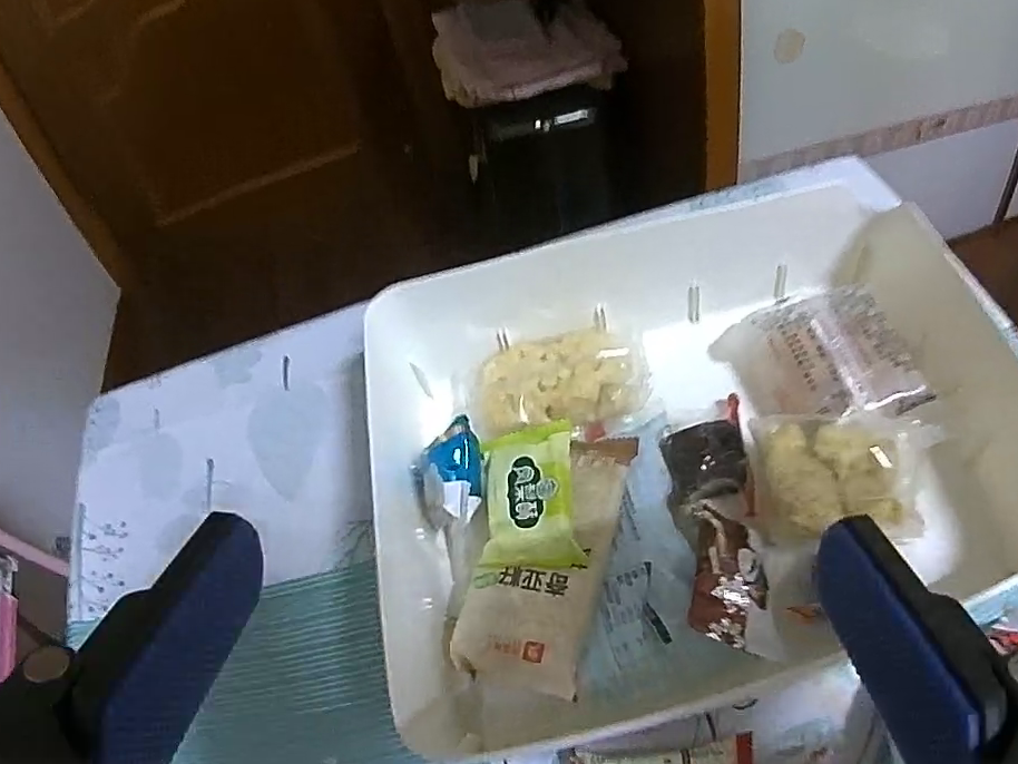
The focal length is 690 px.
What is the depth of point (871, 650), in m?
0.084
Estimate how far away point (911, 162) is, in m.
1.081
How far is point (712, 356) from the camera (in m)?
0.411
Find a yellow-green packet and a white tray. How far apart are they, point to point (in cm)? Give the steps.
Yellow-green packet: at (532, 461), depth ~ 32.2 cm
White tray: at (1009, 501), depth ~ 28.4 cm
Difference across the image ~ 24.8 cm
Depth difference = 32.2 - 28.4 = 3.8 cm
Total distance = sqrt(difference across the image**2 + depth difference**2) = sqrt(24.8**2 + 3.8**2) = 25.1 cm
